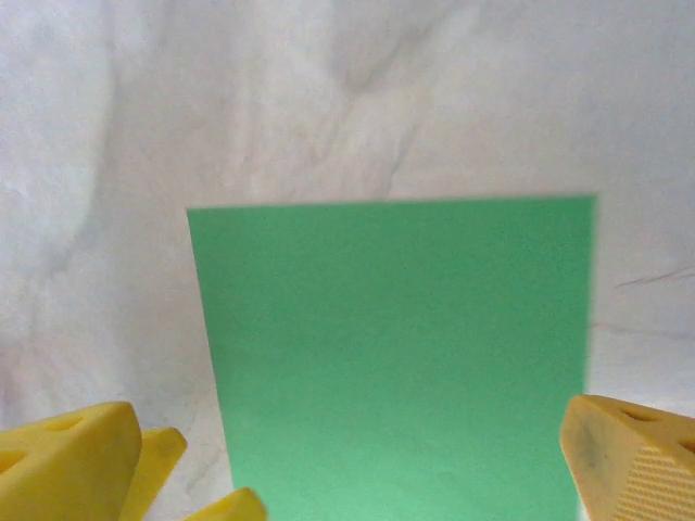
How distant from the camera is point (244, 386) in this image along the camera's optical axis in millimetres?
245

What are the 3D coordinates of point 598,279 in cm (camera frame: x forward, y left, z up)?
(14.4, -8.7, -0.6)

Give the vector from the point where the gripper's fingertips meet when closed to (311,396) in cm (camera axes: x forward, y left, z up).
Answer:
(12.8, 1.8, -3.5)

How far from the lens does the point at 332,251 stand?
0.194 metres

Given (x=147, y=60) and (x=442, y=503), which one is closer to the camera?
(x=442, y=503)

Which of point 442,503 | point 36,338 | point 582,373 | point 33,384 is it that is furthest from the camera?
point 33,384

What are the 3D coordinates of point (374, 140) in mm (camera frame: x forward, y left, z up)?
(172, -13, 49)

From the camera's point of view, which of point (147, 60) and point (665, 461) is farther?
point (147, 60)

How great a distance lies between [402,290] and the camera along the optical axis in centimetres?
18.1

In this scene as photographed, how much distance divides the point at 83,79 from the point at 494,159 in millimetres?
242

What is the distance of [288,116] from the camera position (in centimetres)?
18.8

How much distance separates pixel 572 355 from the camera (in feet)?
0.503

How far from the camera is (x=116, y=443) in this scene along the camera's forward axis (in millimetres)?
86

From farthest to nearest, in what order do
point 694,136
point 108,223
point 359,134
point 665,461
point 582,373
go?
point 108,223, point 359,134, point 582,373, point 694,136, point 665,461

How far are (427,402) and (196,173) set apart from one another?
0.531 feet

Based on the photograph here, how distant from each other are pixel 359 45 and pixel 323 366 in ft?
0.477

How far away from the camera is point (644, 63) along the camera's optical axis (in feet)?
0.408

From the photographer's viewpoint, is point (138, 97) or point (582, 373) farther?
point (138, 97)

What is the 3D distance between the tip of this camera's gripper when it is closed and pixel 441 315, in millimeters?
92

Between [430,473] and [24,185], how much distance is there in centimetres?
33.9

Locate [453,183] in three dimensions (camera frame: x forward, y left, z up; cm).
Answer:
(16.0, -4.2, 2.9)

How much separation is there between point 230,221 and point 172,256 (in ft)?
0.178

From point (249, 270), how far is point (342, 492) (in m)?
0.128

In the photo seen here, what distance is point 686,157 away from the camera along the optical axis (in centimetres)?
12.5

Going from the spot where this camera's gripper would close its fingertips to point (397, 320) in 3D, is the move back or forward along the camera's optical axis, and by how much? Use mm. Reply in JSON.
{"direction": "forward", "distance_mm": 93}

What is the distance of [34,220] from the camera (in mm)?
319

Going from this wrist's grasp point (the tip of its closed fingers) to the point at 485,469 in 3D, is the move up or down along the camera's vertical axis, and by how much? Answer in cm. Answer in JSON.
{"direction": "down", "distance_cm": 5.4}
